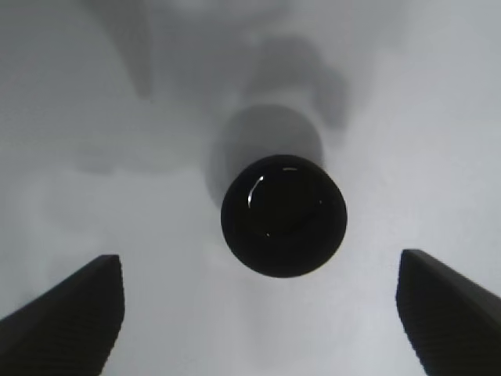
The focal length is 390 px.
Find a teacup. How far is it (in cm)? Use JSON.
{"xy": [283, 215], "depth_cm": 17.4}
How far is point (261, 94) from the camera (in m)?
0.17
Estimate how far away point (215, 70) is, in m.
0.17
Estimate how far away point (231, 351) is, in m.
0.21
